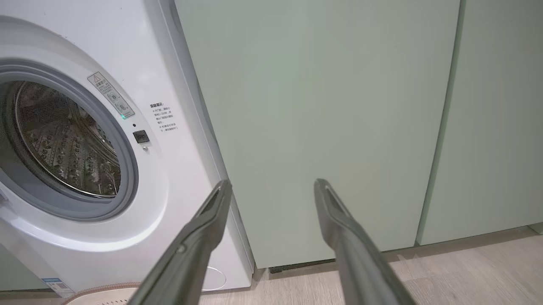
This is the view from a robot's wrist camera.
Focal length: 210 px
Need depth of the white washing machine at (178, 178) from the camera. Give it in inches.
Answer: Relative to the camera, the white washing machine at (178, 178) sits at a depth of 15.8 inches.
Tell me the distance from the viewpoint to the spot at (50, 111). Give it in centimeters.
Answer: The estimated depth of the spot at (50, 111) from the camera is 47.7 centimeters.
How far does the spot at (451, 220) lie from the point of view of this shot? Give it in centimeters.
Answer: The spot at (451, 220) sits 50.1 centimeters from the camera.
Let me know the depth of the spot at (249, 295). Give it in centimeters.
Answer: In this image, the depth of the spot at (249, 295) is roughly 59.5 centimeters.
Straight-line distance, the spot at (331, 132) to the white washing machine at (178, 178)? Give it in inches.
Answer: The distance separating the spot at (331, 132) and the white washing machine at (178, 178) is roughly 11.9 inches.
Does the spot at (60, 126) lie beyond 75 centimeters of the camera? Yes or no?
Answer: No
